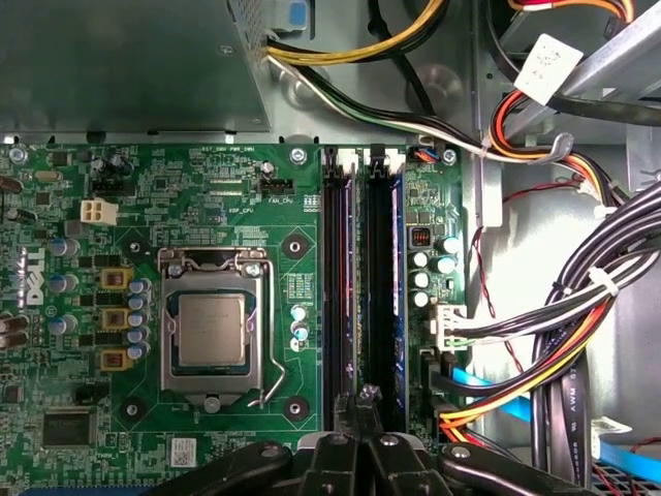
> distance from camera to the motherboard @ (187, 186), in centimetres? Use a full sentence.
Looking through the camera, the motherboard @ (187, 186) is about 19.4 cm away.
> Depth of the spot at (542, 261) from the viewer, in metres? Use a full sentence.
Relative to the camera, the spot at (542, 261) sits at a depth of 0.211 m.
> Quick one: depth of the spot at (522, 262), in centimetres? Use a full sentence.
In camera coordinates, the spot at (522, 262) has a depth of 21.0 cm.
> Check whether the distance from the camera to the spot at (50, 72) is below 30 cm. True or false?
true
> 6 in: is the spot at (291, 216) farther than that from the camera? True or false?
true
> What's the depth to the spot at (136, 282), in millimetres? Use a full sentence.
The spot at (136, 282) appears at a camera distance of 183 mm.
